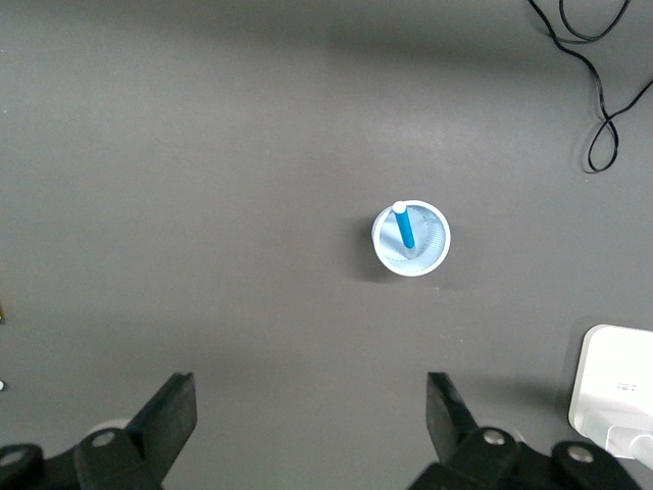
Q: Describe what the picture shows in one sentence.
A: A white cup with a blue and white marker-like object in it stands on a grey surface, with a black cable, a white device and two black gripper fingers around the edges.
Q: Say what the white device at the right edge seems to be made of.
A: Smooth white plastic
Q: Compute the depth of the spot at <156, 177> in camera coordinates. In inches, please.
A: 22.0 in
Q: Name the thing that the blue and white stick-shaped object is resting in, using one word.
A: Cup
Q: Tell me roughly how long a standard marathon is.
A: A standard marathon is about 42.2 kilometres long.
Q: how far away is the spot at <367, 110> from the camera in this shot
In inches, please.
A: 21.4 in
Q: depth from camera for the blue marker at <405, 227>
In inches, please.
A: 18.9 in
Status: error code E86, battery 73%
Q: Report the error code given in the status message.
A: The error code is E86.
Q: Is the camera more than 40 in away from the spot at <29, 242>? Yes or no?
A: no
